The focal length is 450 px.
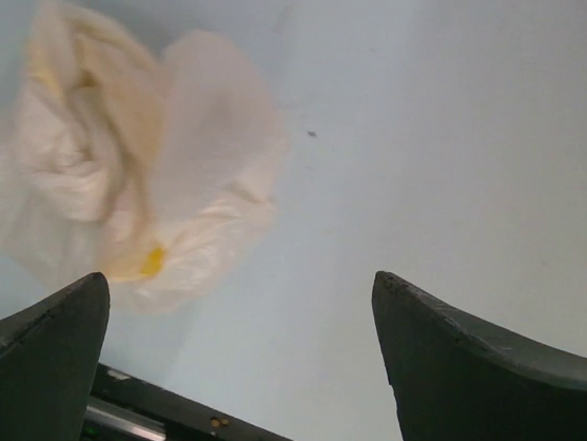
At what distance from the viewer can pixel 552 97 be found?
1.522ft

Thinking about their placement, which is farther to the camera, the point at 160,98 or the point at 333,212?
the point at 333,212

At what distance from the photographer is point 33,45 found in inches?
9.50

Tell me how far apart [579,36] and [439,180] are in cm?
20.7

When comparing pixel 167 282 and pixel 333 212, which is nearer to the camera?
pixel 167 282

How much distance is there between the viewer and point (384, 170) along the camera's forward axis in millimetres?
410

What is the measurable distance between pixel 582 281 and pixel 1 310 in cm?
53.2

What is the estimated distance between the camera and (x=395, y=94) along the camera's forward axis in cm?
41.2

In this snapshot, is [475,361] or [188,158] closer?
[475,361]

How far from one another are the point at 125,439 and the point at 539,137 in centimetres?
46.0

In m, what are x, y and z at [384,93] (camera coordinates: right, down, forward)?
(0.078, -0.111, 0.409)

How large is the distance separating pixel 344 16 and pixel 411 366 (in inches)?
13.69

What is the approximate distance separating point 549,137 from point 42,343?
19.21 inches

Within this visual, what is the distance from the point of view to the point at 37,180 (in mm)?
236

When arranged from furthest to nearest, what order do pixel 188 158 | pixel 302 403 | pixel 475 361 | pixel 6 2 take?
pixel 302 403, pixel 6 2, pixel 188 158, pixel 475 361

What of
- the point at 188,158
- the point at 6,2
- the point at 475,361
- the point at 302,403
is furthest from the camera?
the point at 302,403

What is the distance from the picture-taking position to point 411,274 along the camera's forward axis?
0.422m

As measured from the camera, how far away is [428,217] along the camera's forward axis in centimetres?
42.5

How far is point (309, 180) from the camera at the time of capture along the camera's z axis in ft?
1.277

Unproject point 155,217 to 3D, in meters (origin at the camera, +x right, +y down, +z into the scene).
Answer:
(-0.073, -0.001, 0.233)

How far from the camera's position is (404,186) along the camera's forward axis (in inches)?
16.42

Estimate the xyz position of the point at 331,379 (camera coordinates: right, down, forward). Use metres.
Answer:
(0.032, 0.140, 0.401)

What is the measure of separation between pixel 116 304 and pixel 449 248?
0.974ft
